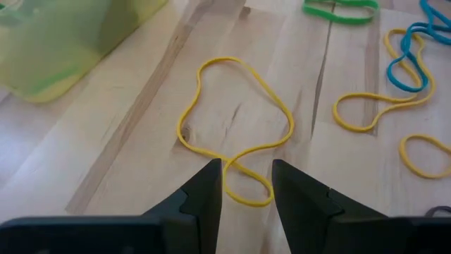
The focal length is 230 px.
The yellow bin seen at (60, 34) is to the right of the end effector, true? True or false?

false

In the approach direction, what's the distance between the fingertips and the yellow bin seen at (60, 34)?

about 67 mm

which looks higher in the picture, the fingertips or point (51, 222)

the fingertips

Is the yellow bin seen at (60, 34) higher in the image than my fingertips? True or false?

true

